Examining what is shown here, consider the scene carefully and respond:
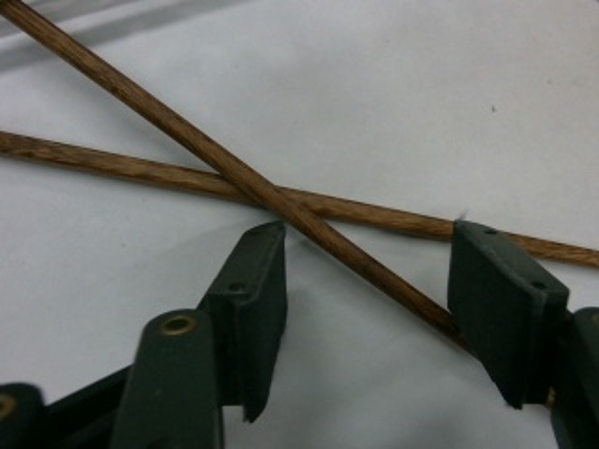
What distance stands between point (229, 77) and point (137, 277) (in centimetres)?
6.8

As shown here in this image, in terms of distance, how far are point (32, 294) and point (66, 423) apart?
0.062 meters

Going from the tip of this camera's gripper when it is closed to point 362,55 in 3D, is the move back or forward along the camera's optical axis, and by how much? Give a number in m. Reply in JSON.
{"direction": "forward", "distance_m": 0.023}

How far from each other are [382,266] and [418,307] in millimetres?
15

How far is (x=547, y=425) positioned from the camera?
0.094 meters

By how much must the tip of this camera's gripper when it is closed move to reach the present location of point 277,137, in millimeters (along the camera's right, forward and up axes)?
(-26, 13, 34)

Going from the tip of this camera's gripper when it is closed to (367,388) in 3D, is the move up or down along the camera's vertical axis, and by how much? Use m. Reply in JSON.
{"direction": "down", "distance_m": 0.034}

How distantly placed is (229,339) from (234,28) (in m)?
0.111

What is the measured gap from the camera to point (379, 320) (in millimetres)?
107

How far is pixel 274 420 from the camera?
100 millimetres

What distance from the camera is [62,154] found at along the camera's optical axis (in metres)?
0.122

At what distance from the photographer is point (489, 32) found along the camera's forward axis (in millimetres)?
138

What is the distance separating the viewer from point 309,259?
113mm

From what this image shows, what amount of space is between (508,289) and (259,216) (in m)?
0.069

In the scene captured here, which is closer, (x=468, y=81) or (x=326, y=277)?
(x=326, y=277)

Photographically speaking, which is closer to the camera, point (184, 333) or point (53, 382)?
point (184, 333)

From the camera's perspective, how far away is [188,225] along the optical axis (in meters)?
0.117

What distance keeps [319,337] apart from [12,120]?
11.0 cm

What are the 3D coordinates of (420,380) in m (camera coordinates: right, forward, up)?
(0.031, 0.102, -0.040)

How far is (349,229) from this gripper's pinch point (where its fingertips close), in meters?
0.009

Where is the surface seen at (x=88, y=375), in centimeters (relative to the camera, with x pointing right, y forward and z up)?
(-5.1, 10.5, -3.7)

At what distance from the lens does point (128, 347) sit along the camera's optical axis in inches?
4.19

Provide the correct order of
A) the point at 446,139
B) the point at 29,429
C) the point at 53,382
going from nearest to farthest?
the point at 29,429
the point at 53,382
the point at 446,139

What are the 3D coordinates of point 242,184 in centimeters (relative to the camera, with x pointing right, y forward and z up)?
(-1.6, 11.7, 1.1)

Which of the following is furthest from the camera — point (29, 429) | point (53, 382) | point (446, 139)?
point (446, 139)

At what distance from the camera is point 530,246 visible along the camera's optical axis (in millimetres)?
112
